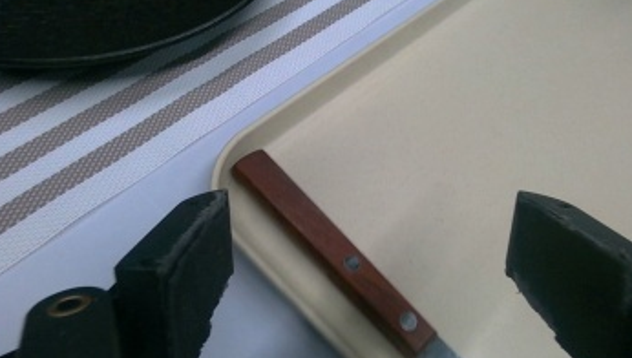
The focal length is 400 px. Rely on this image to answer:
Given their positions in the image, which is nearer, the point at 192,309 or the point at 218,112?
the point at 192,309

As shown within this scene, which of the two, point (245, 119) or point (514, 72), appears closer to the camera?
point (245, 119)

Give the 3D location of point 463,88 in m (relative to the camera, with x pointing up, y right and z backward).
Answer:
(0.047, 0.077, -0.205)

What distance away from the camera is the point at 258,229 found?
15.7 cm

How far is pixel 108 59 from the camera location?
0.174 m

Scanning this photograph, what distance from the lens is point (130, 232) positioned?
0.516 feet

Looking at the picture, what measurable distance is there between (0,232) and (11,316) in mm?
35

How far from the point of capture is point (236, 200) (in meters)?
0.161

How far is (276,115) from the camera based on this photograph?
17.4cm

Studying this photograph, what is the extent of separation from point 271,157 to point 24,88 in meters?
0.125

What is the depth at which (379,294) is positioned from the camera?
13.5cm

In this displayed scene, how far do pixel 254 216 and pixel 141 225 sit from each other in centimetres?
4.4

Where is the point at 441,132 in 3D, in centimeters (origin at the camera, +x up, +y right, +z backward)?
(2.2, 6.0, -18.8)

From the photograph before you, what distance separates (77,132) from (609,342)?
0.657ft

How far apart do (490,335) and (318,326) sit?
0.064 meters

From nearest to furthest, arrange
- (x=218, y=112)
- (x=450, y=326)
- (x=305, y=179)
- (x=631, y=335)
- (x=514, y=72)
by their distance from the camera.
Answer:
(x=631, y=335)
(x=450, y=326)
(x=305, y=179)
(x=218, y=112)
(x=514, y=72)

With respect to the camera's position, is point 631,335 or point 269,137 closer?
point 631,335

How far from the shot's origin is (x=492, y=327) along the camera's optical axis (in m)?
0.141

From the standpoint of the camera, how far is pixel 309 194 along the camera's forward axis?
167 mm

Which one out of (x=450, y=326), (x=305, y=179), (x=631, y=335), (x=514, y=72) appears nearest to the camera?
(x=631, y=335)

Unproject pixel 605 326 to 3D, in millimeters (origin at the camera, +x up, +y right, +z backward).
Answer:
(-26, 51, -66)

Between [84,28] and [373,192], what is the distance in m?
0.160

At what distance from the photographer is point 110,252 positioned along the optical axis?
153mm
